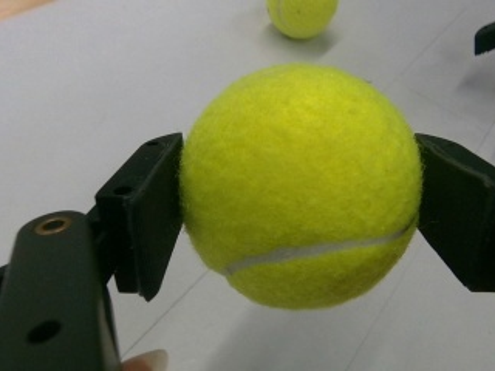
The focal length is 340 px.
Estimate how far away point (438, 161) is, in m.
0.09
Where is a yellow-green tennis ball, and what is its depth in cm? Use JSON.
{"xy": [300, 167], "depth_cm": 7.7}
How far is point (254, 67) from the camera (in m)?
0.30
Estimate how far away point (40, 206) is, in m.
0.21
